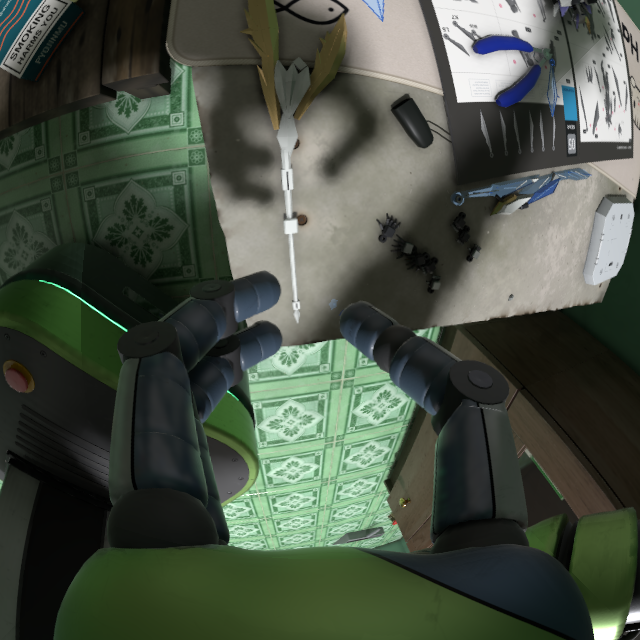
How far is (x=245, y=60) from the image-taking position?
0.130 meters

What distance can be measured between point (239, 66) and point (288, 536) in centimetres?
162.2

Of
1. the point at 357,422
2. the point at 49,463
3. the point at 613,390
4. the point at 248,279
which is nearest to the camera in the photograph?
the point at 248,279

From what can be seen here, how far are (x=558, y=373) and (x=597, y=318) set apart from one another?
309mm

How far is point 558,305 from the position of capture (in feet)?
1.096

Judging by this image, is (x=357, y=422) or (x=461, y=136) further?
(x=357, y=422)

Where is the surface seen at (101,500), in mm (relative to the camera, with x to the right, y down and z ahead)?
(-366, 302, 354)

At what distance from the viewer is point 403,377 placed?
9.4 centimetres

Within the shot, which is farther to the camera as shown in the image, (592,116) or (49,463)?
(49,463)

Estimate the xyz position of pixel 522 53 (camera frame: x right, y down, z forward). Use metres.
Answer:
(0.173, -0.228, 0.146)

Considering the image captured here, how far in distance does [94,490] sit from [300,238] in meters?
0.510

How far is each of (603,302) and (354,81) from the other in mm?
831

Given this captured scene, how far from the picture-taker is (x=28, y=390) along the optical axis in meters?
0.230

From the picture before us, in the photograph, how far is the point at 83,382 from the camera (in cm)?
25.0

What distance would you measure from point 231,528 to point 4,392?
1.137 metres

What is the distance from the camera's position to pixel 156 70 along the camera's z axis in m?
0.120

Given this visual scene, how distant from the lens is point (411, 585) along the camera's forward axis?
0.025 meters

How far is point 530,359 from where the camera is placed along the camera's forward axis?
50.8 cm

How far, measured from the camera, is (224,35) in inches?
4.62

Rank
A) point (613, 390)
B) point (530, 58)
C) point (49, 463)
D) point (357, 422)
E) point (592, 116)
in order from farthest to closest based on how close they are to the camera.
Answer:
point (357, 422) > point (613, 390) > point (49, 463) > point (592, 116) > point (530, 58)

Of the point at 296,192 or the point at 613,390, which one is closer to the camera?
the point at 296,192

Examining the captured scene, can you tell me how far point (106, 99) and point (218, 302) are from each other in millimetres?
185

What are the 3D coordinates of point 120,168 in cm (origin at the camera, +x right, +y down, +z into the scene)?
(-30.6, -23.2, 35.7)
